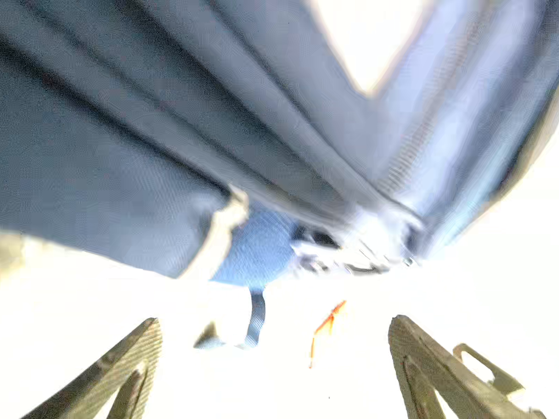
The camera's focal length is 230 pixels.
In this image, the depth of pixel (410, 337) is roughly 8.4 cm.
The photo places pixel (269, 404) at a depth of 33.2 cm.
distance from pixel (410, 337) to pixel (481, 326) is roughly 82.3 cm
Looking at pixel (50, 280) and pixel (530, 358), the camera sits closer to pixel (50, 280).
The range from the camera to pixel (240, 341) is 21.4 cm.
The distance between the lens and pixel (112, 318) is 11.7 cm.
